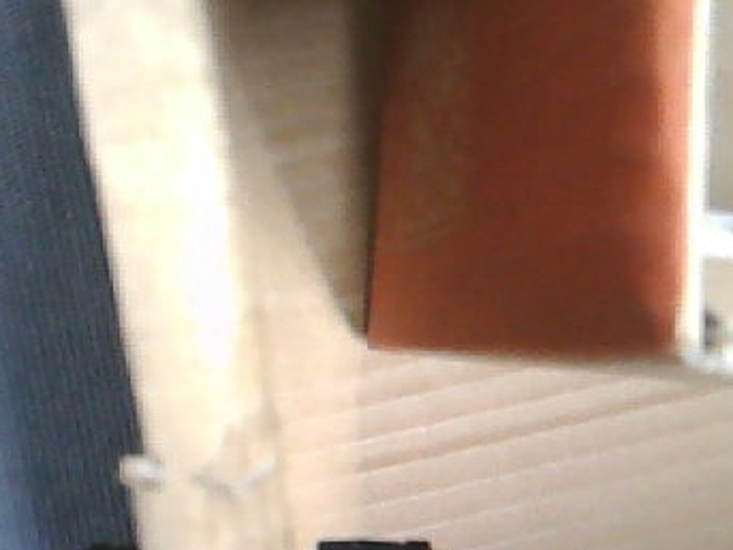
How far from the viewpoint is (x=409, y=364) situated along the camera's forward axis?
0.885 feet

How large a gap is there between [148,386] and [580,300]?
0.063 metres

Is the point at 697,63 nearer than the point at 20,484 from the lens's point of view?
Yes

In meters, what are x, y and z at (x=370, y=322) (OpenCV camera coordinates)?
(0.001, 0.012, 0.259)

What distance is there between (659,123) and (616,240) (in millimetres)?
13

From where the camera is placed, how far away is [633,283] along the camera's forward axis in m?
0.114

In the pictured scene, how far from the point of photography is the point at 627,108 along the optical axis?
0.389ft

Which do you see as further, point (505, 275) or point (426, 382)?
point (426, 382)

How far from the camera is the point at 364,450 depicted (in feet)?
0.880

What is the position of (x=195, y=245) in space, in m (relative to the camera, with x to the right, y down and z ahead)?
(-0.013, -0.002, 0.079)

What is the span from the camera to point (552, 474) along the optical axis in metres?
0.280

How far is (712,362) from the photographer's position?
0.108 m

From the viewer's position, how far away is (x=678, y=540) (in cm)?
28.5

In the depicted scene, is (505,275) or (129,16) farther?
(505,275)

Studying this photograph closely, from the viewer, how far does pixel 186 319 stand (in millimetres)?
80

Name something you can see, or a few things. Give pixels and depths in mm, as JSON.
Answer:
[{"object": "reddish-brown panel", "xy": [533, 103], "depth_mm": 143}]

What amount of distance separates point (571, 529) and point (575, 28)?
178mm

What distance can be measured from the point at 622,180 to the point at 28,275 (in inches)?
6.82
